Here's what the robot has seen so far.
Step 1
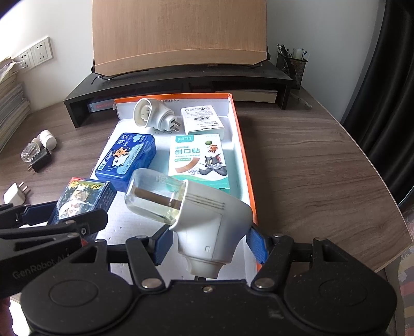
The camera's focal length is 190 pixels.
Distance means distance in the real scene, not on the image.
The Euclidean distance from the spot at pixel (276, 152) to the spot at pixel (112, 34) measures 42.1 cm.
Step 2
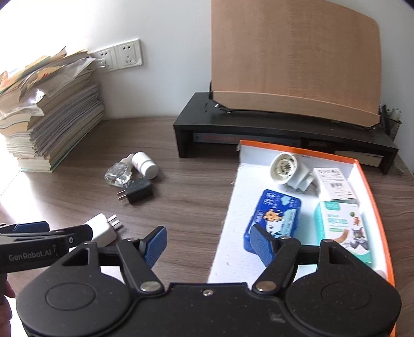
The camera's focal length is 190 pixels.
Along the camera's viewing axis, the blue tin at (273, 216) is 23.4 cm out.
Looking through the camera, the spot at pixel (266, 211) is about 24.1 cm away.
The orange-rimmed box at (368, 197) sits 22.9 cm from the camera.
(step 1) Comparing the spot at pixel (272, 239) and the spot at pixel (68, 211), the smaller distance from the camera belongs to the spot at pixel (272, 239).
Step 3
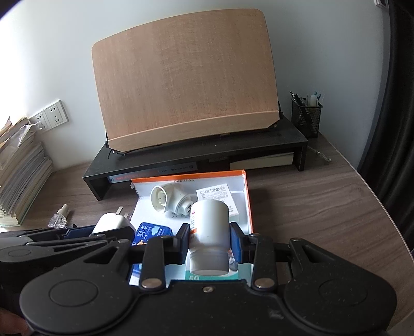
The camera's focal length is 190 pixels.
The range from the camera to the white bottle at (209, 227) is 12.5 cm.
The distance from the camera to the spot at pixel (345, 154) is 63.2 cm.
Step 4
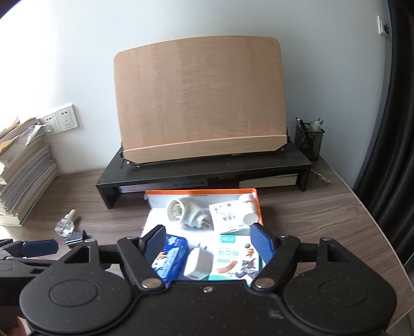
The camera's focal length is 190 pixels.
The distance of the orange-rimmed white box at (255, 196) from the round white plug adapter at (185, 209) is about 13.3 cm.
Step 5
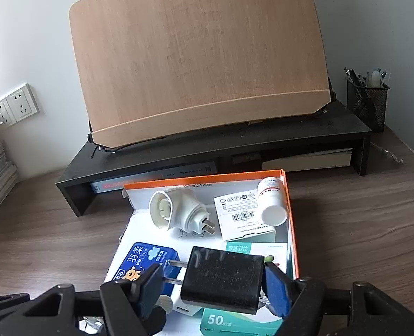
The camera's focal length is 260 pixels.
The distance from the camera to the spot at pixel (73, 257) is 33.8 cm.
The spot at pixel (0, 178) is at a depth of 55.9 cm.
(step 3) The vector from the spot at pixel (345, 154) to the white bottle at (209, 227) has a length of 76.2 cm.
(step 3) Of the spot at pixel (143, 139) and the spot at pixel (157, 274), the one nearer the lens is the spot at pixel (157, 274).
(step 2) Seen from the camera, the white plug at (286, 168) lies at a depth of 30.2 cm.
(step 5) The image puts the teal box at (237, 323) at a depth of 18.5 cm.
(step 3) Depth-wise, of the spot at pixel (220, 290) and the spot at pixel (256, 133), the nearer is the spot at pixel (220, 290).
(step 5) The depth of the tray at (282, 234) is 27.8 cm.
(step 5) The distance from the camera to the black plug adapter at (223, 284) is 12.1 cm.
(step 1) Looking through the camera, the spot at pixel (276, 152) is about 30.3 cm away.
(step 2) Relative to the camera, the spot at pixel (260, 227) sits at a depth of 12.0 cm.
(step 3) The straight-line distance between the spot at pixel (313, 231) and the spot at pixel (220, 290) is 28.5 cm.
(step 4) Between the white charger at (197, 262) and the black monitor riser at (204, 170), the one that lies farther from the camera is the black monitor riser.
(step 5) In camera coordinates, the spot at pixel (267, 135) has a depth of 35.3 cm.
